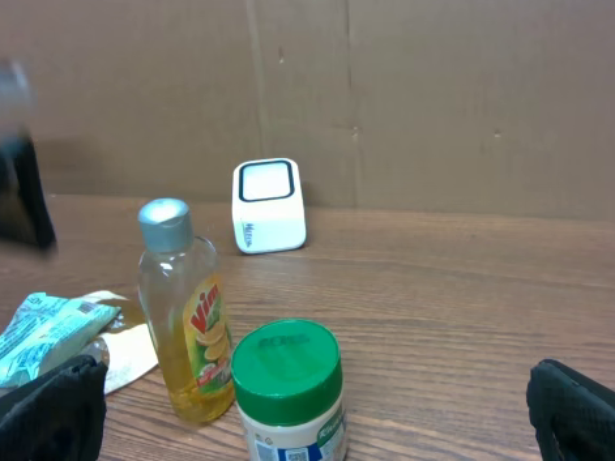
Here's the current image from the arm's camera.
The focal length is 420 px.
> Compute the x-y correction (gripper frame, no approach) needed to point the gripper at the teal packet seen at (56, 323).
left by 22.7 cm and down by 15.0 cm
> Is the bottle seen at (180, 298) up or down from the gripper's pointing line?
down
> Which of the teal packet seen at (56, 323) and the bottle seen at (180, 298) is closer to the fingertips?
the bottle
